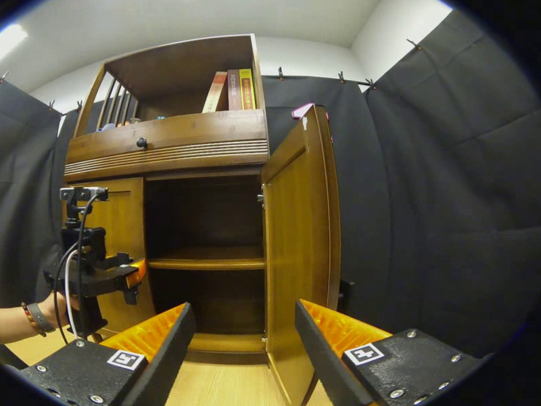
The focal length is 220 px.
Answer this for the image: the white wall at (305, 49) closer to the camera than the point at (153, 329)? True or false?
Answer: false
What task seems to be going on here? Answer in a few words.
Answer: Opening or closing a cabinet door
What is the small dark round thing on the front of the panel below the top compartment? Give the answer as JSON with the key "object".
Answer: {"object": "drawer knob"}
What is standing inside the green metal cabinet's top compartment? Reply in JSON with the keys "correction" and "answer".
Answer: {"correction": "The cabinet is brown and looks wooden, not green metal.", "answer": "A few books"}
